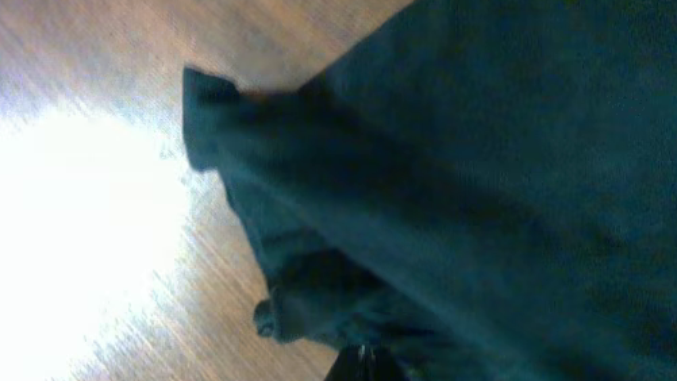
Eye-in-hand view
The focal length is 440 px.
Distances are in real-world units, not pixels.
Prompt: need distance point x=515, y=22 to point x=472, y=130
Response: around 3.8 cm

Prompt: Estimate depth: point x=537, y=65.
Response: around 14.2 cm

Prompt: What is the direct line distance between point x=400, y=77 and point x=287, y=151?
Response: around 4.8 cm

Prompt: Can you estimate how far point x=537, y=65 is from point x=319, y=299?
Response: around 10.7 cm

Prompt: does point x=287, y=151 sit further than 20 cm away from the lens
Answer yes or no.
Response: no

